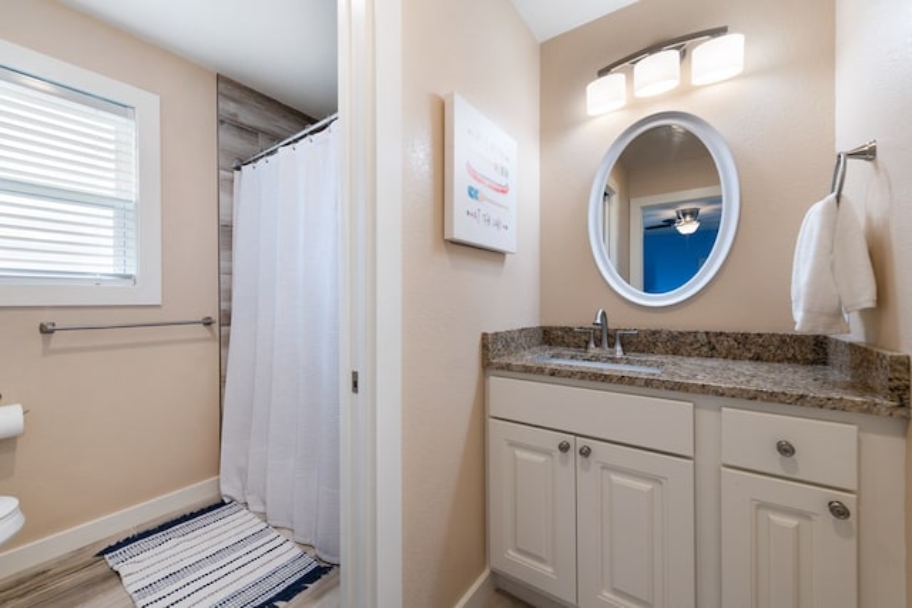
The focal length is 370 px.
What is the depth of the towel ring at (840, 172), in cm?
97.3
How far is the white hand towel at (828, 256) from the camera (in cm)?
98.3
